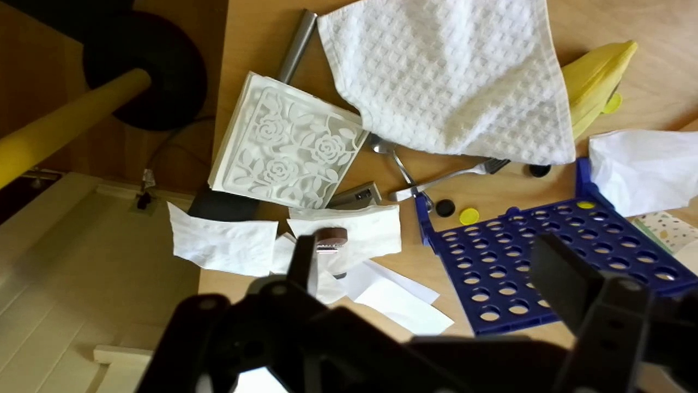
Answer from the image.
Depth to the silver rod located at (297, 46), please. 50.6 cm
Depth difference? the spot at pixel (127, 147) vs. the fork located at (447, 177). 79.8 cm
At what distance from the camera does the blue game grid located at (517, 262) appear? 52.0 cm
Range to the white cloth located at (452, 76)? 54.6 cm
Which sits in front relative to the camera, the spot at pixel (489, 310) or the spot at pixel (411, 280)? the spot at pixel (489, 310)
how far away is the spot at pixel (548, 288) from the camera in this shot 14.6 cm
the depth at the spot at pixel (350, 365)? 8.1 cm
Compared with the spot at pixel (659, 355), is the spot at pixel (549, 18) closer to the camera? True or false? false
